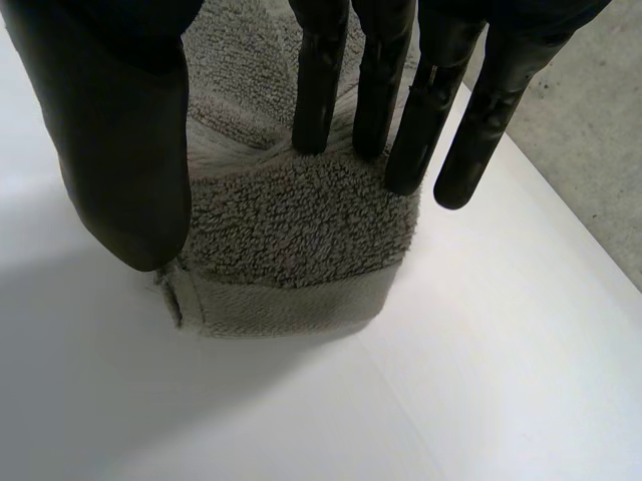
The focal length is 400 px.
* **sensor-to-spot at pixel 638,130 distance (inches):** 20
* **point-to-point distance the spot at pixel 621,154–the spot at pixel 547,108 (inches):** 4
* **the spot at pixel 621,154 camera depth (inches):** 20
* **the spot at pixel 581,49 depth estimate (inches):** 21
